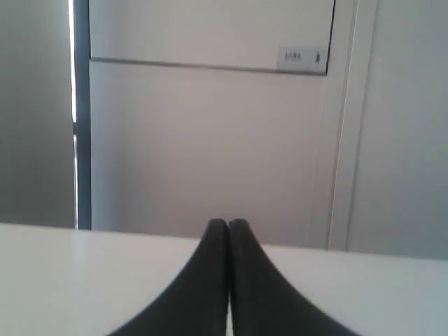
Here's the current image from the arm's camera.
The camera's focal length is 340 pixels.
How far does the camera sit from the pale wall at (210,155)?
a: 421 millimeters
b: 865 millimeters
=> b: 865 millimeters
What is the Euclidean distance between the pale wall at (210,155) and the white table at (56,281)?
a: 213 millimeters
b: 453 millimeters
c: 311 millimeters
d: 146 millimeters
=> b: 453 millimeters
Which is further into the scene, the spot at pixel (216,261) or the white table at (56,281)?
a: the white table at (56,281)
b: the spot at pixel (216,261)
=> a: the white table at (56,281)
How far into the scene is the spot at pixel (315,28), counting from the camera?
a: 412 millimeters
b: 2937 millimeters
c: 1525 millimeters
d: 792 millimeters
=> d: 792 millimeters
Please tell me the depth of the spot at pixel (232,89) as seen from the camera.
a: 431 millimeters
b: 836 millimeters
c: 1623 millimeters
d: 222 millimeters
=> b: 836 millimeters
